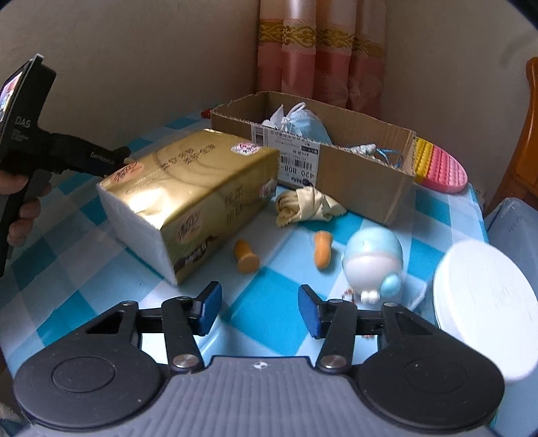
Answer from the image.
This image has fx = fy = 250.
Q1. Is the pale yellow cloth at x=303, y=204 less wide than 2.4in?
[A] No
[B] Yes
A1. [B]

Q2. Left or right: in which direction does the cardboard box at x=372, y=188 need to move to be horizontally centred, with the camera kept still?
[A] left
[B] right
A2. [A]

